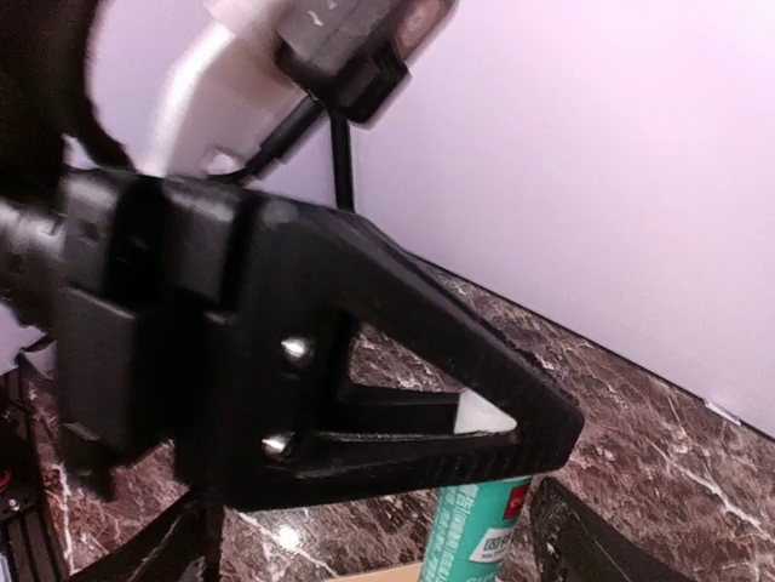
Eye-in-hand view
In this image, how far are the gripper's fingertips from the glue stick at column 472, row 538? -> Approximately 2.7 cm.
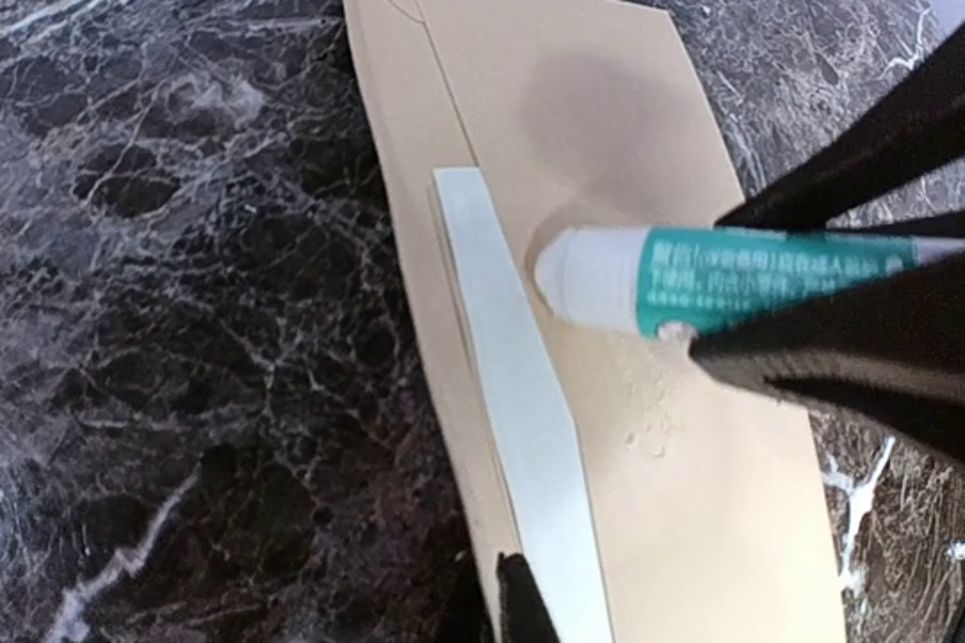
In this image, how far are the gripper's fingertips from the strip at column 524, row 378? -> Approximately 4.2 cm.
